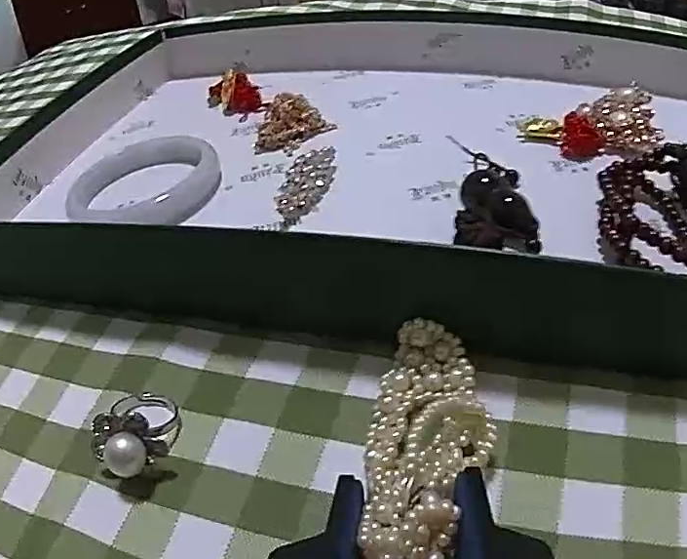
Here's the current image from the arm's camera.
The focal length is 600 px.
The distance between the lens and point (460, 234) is 180 mm.
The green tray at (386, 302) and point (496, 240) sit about 48 mm from each other.
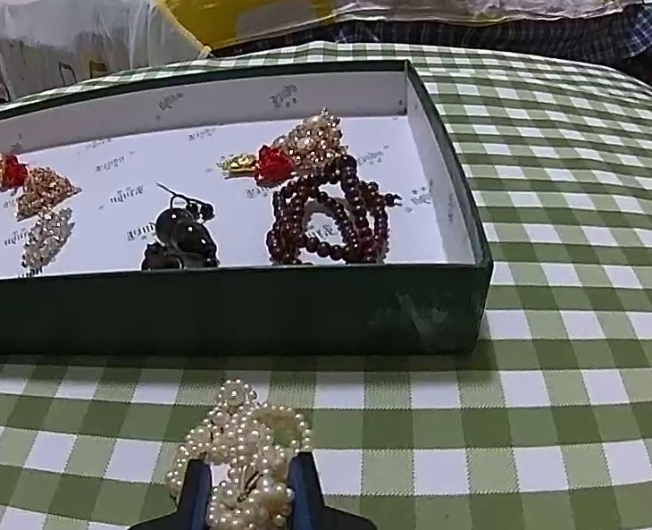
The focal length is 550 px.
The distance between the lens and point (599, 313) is 183 mm.
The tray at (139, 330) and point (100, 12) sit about 632 mm from each other.
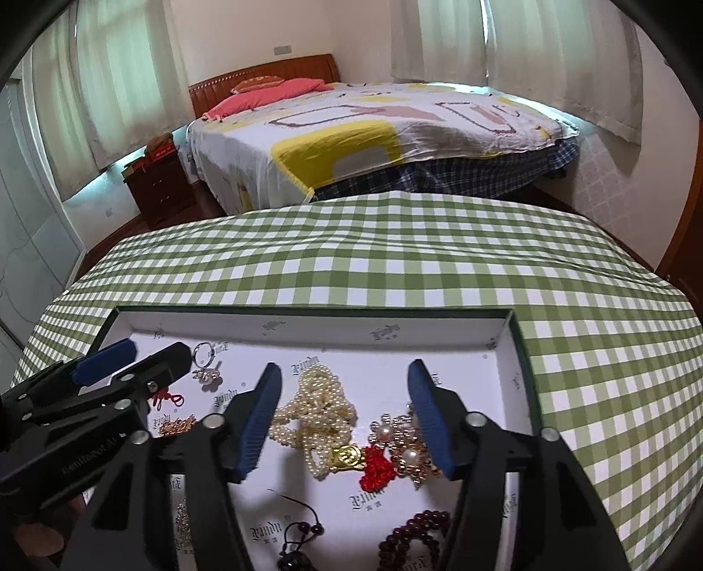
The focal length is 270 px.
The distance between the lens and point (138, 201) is 1446 mm.
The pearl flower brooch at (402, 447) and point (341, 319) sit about 81 mm from each other.
